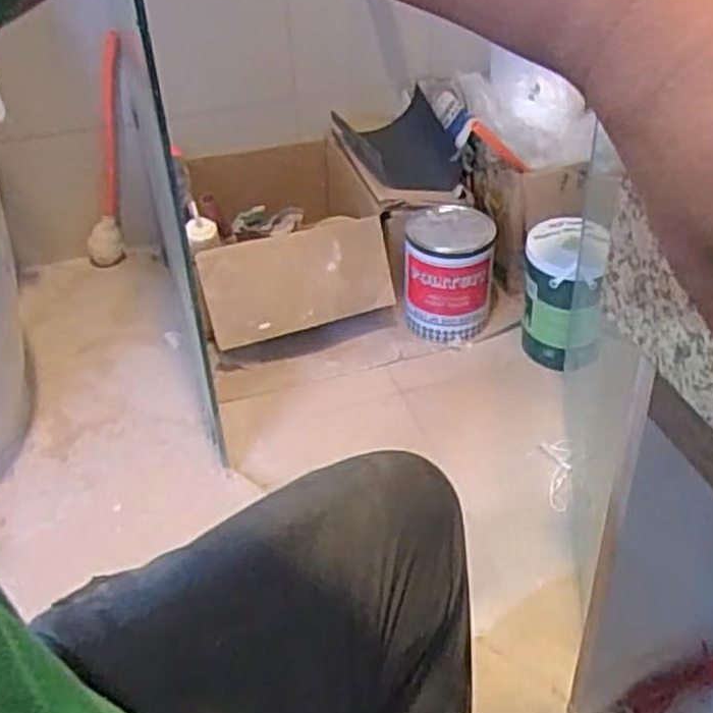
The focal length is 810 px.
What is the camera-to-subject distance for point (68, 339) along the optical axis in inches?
61.45

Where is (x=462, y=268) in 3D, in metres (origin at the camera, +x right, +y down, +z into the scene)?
(0.197, -0.163, 1.466)

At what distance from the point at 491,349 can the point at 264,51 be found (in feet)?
2.624

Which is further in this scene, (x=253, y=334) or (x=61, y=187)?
(x=61, y=187)

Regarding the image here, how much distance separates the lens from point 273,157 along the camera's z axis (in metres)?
1.769

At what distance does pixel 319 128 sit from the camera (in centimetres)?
174.6

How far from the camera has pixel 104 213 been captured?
68.85 inches

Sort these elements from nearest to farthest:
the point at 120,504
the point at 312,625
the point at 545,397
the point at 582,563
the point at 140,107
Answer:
the point at 312,625 < the point at 582,563 < the point at 120,504 < the point at 545,397 < the point at 140,107

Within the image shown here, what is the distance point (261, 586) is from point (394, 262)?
3.321 ft

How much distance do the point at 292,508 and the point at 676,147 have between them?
0.495 m

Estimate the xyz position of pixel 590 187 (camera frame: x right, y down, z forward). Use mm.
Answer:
(439, -316, 1461)

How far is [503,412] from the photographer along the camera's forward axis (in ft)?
4.667

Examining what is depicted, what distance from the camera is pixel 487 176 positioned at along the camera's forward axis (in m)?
1.542

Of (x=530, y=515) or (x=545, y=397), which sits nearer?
(x=530, y=515)

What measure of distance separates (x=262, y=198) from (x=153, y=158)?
0.235 m

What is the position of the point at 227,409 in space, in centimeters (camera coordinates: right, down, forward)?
(-21.4, 8.6, 144.0)

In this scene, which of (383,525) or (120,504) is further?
(120,504)

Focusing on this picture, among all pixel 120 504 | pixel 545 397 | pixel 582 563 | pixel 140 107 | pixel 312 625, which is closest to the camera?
pixel 312 625

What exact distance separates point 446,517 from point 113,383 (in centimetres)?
94.3

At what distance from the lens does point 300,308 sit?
148.0 centimetres

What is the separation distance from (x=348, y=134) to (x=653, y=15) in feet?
5.250

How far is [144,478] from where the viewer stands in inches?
52.82

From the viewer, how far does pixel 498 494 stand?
127.7 cm
